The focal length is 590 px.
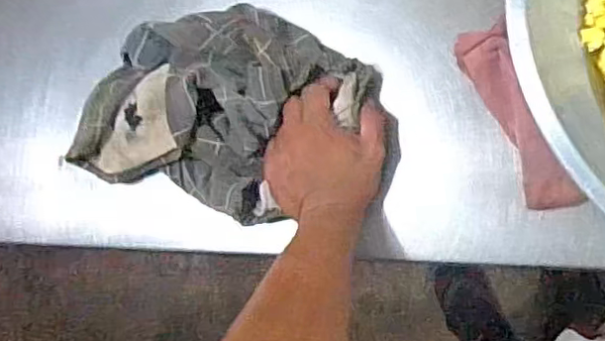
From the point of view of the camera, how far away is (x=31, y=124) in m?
0.676

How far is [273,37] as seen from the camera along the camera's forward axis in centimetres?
56.3

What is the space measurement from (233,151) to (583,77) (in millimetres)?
322

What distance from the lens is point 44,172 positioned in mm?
695

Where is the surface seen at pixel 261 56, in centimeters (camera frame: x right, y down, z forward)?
(-3.7, -10.6, 55.7)

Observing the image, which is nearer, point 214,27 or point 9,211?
point 214,27

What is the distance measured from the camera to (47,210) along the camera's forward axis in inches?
28.44

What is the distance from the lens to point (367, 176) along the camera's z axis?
0.524 meters

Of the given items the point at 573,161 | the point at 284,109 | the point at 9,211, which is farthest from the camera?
the point at 9,211

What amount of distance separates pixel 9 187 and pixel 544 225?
1.879 feet

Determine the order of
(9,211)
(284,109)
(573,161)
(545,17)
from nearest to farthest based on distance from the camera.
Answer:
(573,161) < (545,17) < (284,109) < (9,211)

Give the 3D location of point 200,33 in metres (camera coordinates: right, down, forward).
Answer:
(-0.096, -0.130, 0.574)

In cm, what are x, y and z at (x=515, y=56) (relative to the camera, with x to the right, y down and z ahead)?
(15.8, -8.5, 42.5)

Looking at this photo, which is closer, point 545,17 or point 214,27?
point 545,17

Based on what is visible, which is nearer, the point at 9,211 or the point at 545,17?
the point at 545,17

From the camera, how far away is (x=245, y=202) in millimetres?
583

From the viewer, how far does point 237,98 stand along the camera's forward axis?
56.4 cm

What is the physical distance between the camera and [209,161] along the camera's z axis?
1.898 feet

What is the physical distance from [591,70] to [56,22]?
56.8 centimetres

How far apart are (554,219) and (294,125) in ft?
0.838

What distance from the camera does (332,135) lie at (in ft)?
1.693

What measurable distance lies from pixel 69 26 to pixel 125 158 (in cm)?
19.7

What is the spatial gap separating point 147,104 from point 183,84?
1.76 inches
